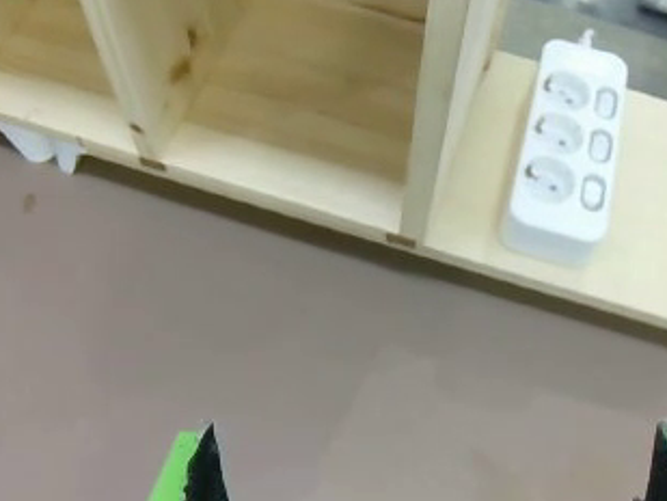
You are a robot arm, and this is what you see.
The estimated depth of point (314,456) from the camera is 0.527 m.
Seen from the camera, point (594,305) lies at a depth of 0.571 m.
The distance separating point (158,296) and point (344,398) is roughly 0.159 m.
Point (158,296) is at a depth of 0.583 m.
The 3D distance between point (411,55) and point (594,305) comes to 0.239 m.
